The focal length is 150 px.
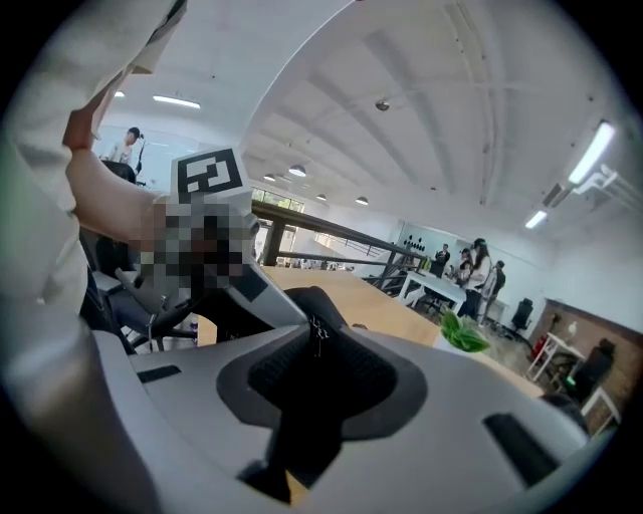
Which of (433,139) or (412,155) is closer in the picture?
(433,139)

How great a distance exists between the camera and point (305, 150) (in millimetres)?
4902

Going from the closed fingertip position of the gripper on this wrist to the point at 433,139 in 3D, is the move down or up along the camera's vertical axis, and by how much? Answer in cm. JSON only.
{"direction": "up", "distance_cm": 267.3}

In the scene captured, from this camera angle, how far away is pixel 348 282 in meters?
0.769

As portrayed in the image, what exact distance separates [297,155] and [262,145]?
1.406 meters

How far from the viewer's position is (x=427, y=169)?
3.948m

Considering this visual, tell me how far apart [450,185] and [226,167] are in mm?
6257

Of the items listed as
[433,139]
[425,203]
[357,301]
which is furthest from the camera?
[425,203]

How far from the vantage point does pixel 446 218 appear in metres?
4.648

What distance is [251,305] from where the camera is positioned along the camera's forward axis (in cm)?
10.8

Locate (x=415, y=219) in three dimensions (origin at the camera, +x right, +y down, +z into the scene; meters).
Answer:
(3.758, -1.382, 5.531)

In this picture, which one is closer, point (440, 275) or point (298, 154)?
point (440, 275)

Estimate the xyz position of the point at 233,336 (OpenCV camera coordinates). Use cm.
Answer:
(-8.7, 8.2, 12.5)

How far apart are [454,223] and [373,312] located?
20.233ft

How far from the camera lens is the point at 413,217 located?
219.61 inches

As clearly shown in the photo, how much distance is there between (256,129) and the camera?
6.111 feet

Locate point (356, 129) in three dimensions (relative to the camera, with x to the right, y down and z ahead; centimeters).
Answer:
(89.8, -333.7, 335.4)

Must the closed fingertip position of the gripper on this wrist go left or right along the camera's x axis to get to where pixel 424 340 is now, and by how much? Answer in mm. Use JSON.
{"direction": "right", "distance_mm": 347}

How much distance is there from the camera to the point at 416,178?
4737mm

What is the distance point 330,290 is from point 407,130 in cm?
426.8

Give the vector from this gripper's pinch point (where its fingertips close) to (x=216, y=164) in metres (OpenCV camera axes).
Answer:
(-0.082, -0.128, -0.005)

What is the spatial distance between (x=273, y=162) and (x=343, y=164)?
3.119 metres

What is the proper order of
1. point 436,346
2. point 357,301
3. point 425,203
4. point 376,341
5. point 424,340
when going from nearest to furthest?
point 376,341, point 436,346, point 424,340, point 357,301, point 425,203

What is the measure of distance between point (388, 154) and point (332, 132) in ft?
6.064

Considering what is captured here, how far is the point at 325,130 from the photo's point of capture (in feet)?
12.088

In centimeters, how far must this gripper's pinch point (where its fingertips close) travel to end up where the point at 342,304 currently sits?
44.2

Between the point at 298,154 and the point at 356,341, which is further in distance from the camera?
the point at 298,154
